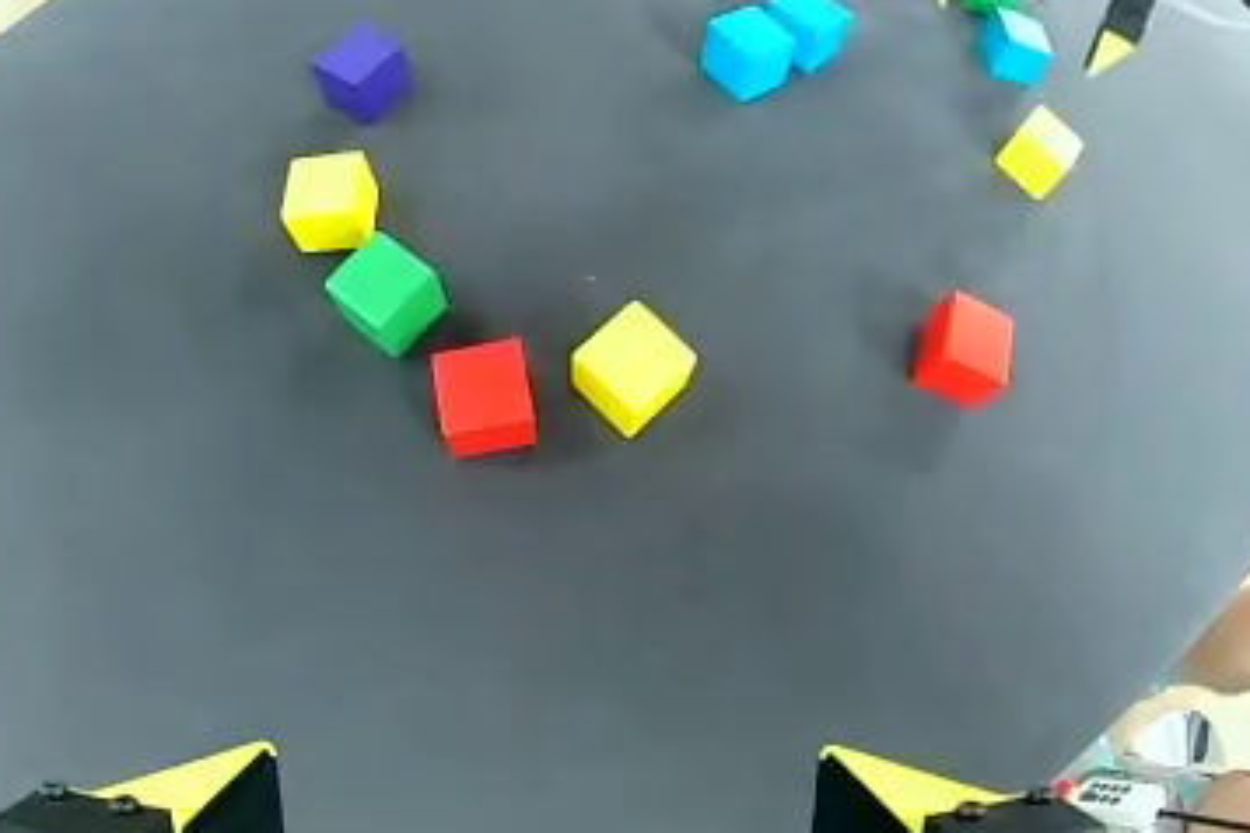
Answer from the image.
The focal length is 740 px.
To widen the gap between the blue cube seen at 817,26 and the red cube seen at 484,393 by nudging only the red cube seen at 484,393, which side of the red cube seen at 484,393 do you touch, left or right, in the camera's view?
Right
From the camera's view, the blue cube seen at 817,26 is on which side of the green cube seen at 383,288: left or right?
Right
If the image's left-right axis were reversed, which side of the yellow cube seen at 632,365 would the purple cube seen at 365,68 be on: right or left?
Right
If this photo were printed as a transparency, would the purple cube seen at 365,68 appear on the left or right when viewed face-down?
Right
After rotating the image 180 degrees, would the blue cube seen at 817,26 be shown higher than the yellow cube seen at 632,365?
No
